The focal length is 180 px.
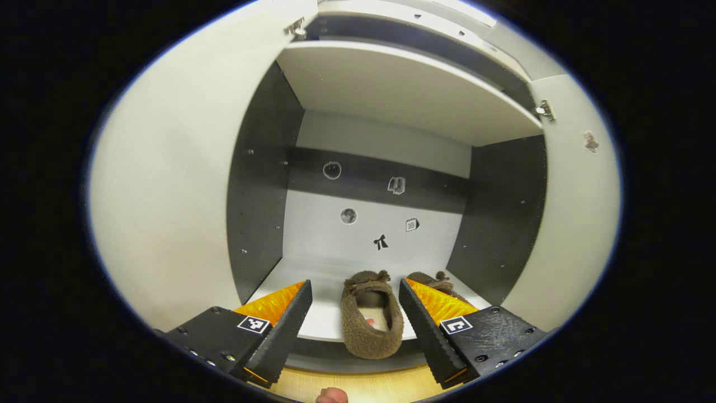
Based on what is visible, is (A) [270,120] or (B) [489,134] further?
(B) [489,134]

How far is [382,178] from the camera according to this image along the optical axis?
0.432 m

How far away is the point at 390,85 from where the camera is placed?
0.779 ft

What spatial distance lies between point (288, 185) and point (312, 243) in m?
0.178

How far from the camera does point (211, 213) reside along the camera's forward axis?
12.3cm

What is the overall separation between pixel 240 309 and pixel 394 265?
44.8cm

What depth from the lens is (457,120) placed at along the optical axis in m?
0.299

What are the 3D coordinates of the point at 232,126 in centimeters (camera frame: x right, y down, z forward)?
(-12.0, -8.5, 12.6)

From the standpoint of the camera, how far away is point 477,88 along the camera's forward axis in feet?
0.545

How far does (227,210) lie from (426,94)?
350 mm

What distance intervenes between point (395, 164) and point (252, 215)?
34.4 centimetres

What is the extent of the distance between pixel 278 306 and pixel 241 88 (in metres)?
0.215

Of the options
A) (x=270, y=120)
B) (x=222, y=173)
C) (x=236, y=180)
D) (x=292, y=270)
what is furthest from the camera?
(x=292, y=270)

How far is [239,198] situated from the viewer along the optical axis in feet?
0.594

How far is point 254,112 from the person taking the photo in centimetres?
16.0

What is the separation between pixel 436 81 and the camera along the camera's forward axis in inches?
7.49

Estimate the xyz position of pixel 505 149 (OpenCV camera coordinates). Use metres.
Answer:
(0.341, -0.141, 0.287)

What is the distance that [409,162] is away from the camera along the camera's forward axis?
0.430m

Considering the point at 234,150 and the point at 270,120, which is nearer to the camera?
the point at 234,150

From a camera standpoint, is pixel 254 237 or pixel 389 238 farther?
pixel 389 238

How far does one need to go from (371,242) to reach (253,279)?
30.3 cm

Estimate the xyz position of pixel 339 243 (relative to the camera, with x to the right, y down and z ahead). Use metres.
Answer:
(-0.047, 0.117, 0.450)

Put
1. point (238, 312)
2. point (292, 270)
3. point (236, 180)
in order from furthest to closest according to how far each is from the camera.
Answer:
point (292, 270), point (236, 180), point (238, 312)
